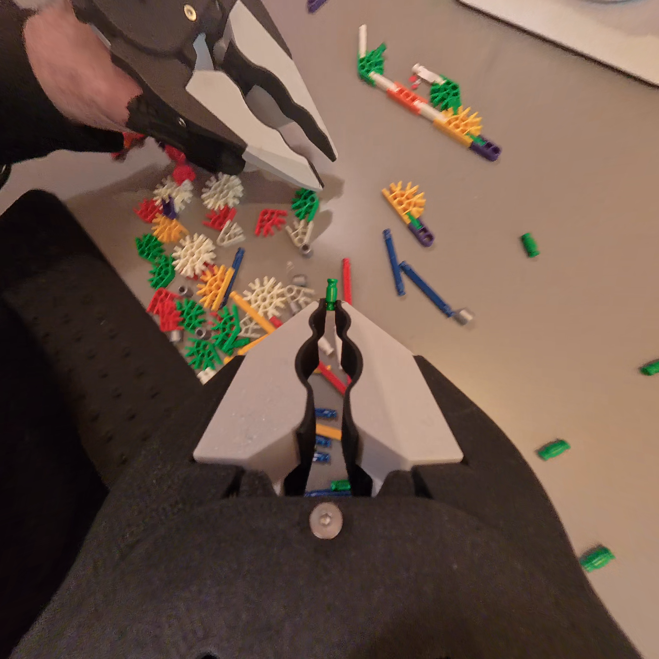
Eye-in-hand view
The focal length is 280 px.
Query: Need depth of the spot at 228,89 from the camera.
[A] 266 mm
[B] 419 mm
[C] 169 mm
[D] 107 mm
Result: C
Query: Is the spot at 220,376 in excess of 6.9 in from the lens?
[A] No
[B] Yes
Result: A
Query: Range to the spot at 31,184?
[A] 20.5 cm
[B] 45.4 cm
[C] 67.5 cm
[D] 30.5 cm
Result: D
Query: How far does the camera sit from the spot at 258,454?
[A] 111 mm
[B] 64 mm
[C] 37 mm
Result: B
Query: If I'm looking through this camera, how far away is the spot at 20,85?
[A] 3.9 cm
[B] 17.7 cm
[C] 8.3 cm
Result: B
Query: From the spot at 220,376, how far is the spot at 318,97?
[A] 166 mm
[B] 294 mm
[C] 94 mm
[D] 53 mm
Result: B
